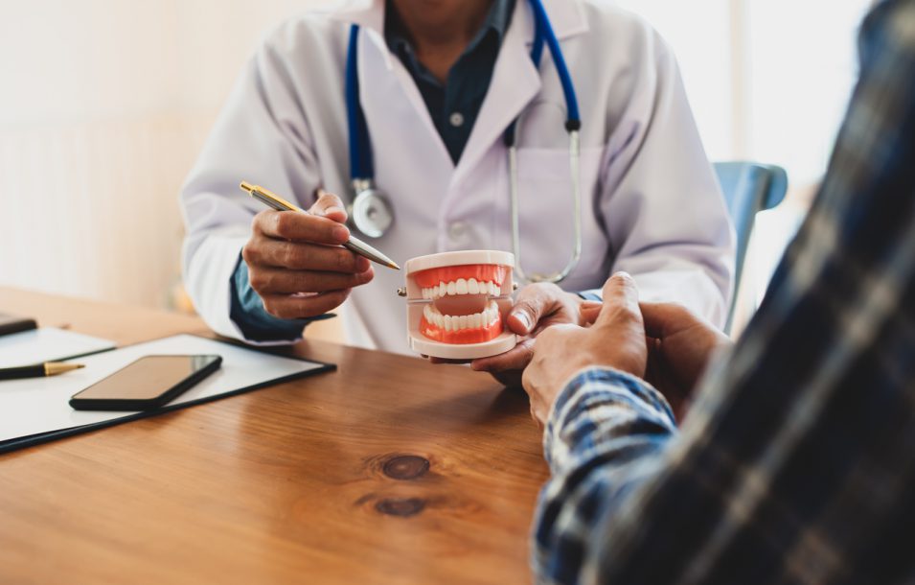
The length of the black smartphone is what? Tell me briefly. Around 12.7cm long.
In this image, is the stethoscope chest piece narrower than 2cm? No.
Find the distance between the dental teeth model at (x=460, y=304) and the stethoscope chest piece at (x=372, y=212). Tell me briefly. Best guess: 41.5cm.
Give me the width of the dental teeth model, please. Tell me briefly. 9.2cm wide.
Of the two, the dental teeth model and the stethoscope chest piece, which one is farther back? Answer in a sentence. The stethoscope chest piece is the more distant one.
